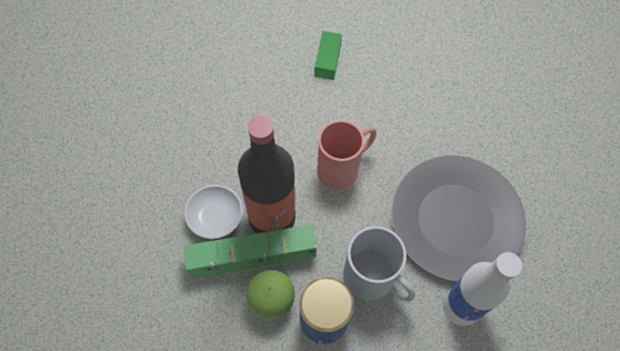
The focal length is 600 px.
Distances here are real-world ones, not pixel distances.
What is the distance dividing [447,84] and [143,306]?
641mm

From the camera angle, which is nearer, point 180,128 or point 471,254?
point 471,254

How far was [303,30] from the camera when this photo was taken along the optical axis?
112.7 centimetres

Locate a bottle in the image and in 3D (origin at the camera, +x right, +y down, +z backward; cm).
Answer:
(267, 179), at (-5.4, 0.5, -76.9)

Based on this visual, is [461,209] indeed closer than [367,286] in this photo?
No

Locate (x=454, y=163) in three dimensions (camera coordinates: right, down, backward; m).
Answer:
(0.241, -0.021, -0.998)

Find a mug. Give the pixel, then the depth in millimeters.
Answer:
(342, 146), 993 millimeters

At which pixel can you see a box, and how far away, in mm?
(250, 251), 897 mm

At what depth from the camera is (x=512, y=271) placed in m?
0.701

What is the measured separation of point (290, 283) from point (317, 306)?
0.086 meters

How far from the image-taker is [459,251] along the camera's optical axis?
0.948 metres

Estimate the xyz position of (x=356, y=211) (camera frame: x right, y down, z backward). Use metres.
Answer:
(0.077, 0.059, -0.978)

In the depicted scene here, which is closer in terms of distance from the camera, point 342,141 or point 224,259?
point 224,259

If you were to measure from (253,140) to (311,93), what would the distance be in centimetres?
38.7

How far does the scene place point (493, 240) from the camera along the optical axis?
3.129 ft

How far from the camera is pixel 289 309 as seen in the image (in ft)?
2.885

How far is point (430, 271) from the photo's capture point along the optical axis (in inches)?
36.06

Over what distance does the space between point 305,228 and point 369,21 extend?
17.75 inches

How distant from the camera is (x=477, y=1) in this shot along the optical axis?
45.76 inches

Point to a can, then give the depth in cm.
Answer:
[325,310], 80.1 cm

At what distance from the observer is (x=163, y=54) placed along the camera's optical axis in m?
1.099
